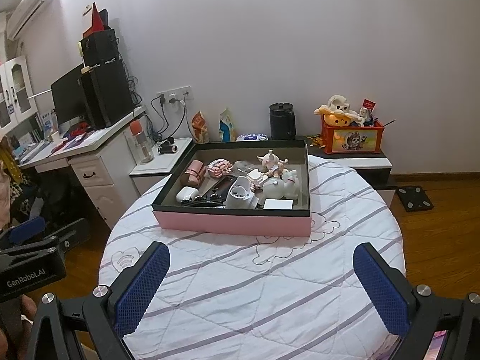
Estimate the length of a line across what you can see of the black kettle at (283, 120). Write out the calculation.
True size ~ 14.4 cm
Endpoints: (269, 122), (295, 120)
Size in pixels = sqrt((295 - 269)**2 + (122 - 120)**2) = 26 px
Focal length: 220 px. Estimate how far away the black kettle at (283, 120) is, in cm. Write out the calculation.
Depth = focal length * true size / size in pixels = 220 * 14.4 / 26 = 121.8 cm
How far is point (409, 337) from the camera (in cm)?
4.3
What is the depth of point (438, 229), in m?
1.055
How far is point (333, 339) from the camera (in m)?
0.206
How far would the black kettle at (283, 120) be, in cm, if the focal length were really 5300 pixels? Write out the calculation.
Depth = focal length * true size / size in pixels = 5300 * 14.4 / 26 = 2935.4 cm
